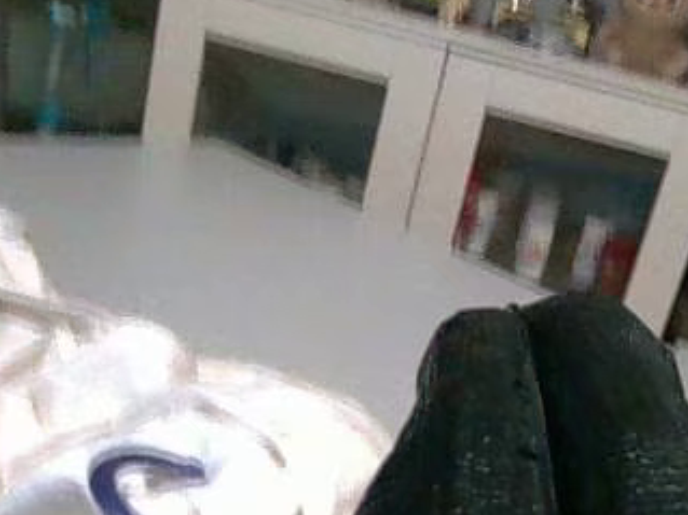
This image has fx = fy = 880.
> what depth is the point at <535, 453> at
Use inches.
Estimated at 2.6 in.
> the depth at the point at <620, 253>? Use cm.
Its depth is about 113.4 cm.
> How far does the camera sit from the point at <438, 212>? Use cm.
I'd say 111.8 cm.
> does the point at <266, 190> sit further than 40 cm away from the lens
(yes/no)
yes
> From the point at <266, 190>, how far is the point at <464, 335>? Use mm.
That's roughly 773 mm.
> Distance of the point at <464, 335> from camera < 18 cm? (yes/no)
yes
